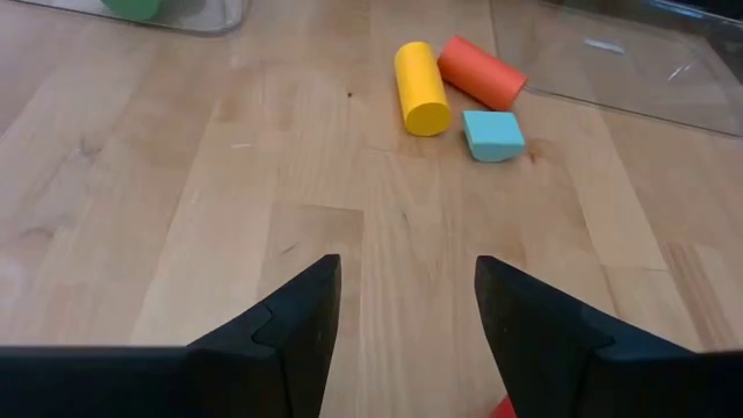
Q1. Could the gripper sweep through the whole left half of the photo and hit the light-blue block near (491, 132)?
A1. no

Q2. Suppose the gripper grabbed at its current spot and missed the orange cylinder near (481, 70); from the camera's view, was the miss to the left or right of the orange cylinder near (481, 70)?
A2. left

